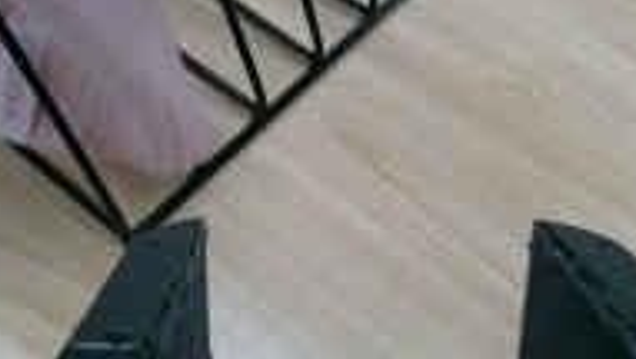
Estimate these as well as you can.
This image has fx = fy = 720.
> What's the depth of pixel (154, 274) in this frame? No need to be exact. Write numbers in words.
three inches
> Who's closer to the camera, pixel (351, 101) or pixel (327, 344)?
pixel (327, 344)
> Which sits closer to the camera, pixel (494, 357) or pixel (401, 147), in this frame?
pixel (494, 357)
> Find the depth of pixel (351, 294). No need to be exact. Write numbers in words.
nine inches
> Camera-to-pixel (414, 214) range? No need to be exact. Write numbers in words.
nine inches
